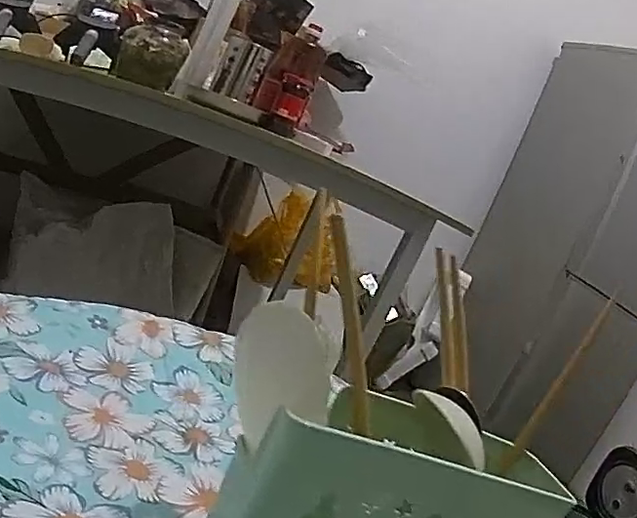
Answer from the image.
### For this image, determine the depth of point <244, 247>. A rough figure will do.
Around 1.81 m.

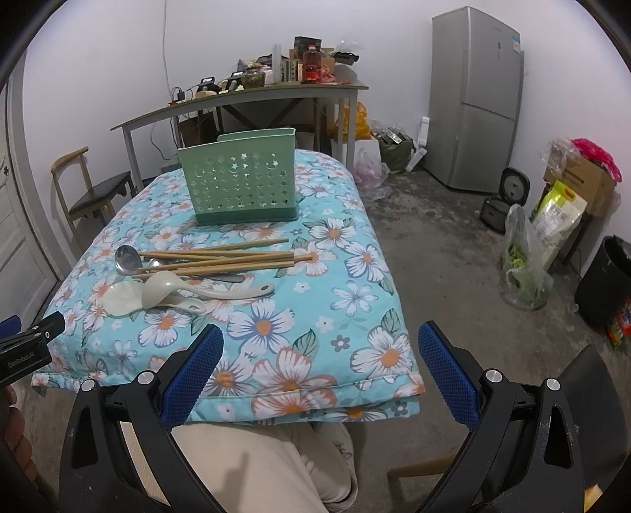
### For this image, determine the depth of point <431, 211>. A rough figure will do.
Around 1.43 m.

